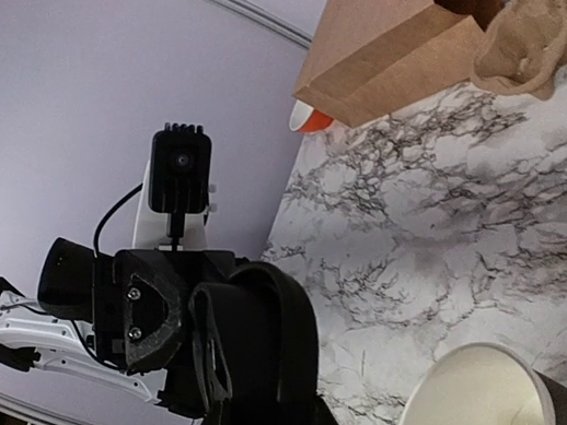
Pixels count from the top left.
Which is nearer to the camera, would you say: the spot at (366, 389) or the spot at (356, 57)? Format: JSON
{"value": "spot at (366, 389)"}

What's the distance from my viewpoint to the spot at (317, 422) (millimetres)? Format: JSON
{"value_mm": 77}

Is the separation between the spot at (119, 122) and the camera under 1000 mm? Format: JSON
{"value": true}

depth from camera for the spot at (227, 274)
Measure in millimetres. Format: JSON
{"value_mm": 193}

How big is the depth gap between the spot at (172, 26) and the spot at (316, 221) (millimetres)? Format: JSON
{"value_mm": 163}

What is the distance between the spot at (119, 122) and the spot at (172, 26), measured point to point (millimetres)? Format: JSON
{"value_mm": 259}

